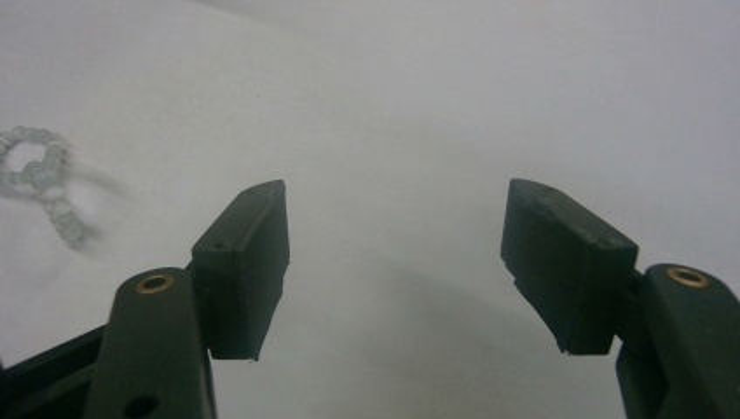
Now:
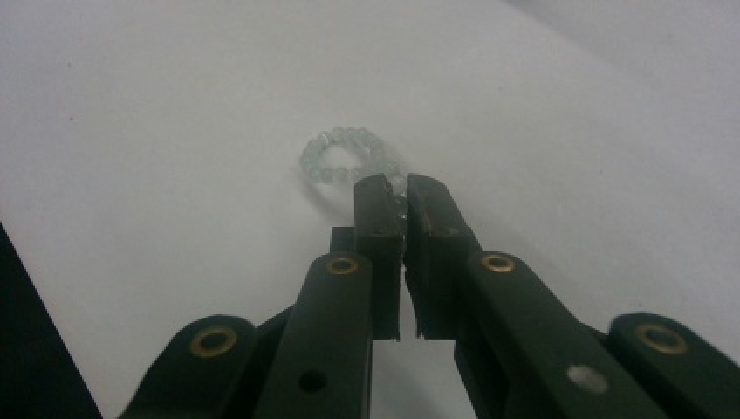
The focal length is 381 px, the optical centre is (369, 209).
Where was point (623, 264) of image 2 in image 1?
[282, 147]
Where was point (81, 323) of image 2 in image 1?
out of view
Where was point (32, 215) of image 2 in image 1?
out of view
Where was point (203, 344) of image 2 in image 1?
on the gripper
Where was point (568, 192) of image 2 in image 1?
[237, 112]
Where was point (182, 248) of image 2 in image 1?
out of view
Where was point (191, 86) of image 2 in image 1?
out of view
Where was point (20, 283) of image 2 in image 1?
out of view
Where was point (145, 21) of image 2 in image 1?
out of view
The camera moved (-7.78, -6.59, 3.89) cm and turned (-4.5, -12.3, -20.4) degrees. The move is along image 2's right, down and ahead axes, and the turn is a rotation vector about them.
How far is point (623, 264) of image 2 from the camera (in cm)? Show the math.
Match in image 1: (282, 147)
Lens distortion: small
Without the rotation = (282, 147) rotated by (4.5, 12.3, 20.4) degrees = (395, 106)
Shift in x = 395 - 623 = -228 px
Pixels from centre = 395 - 369 = 26 px
Depth = (focal length * move right - pixels from centre * move ahead) / shift = (381 * (-7.78) - 26 * 3.89) / (-228) = (-2964.18 - 101.14) / (-228) = -3065.32 / (-228) = 13.4 cm
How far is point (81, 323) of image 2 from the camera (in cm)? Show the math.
Match in image 1: out of view, so can't triangulate
Estimated depth ≈ 13.3 cm
